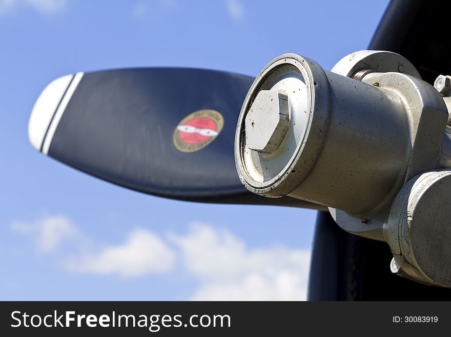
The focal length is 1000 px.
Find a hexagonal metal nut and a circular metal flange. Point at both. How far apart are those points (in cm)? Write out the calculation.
Hexagonal metal nut: pixel (267, 121), depth ≈ 130.5 cm
Circular metal flange: pixel (298, 125), depth ≈ 128.2 cm
Gap across the image ≈ 3.9 cm
Depth gap = 130.5 − 128.2 = 2.3 cm
Straight-line distance = √(gap across the image² + depth gap²) = √(3.9² + 2.3²) = 4.5 cm
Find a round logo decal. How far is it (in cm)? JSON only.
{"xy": [197, 130], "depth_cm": 217.3}
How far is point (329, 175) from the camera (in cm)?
128.7
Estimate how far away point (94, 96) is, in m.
2.374
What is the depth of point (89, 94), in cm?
238.0
